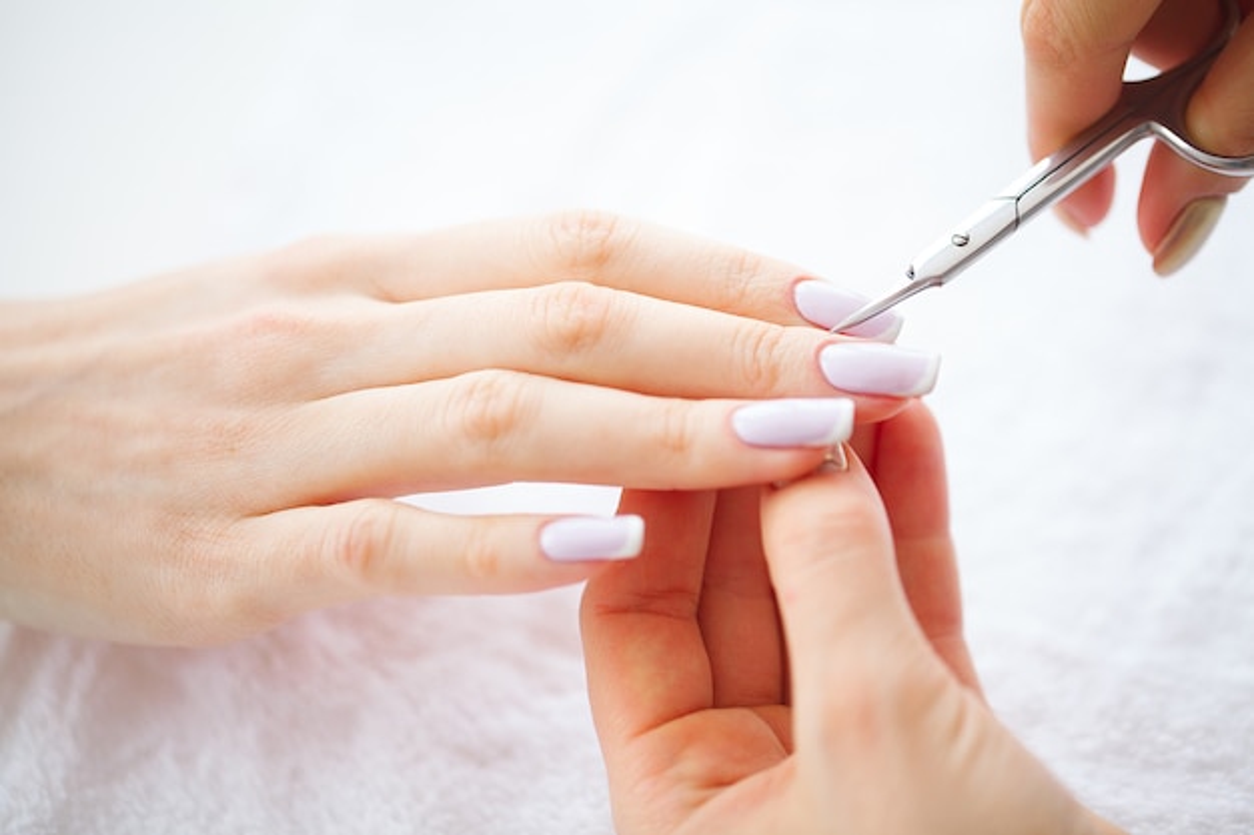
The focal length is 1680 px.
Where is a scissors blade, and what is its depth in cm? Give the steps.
Pixel: (884, 303)
Edges: (832, 331), (938, 281)
Size in the image = √((938 − 832)² + (331 − 281)²) = 117 px
Physical size ≈ 1.9 cm
Distance = focal length × physical size ÷ size in the image = 1680 × 1.9 ÷ 117 = 27.3 cm
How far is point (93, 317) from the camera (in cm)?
32.0
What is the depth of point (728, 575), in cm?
28.1
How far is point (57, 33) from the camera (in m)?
0.404
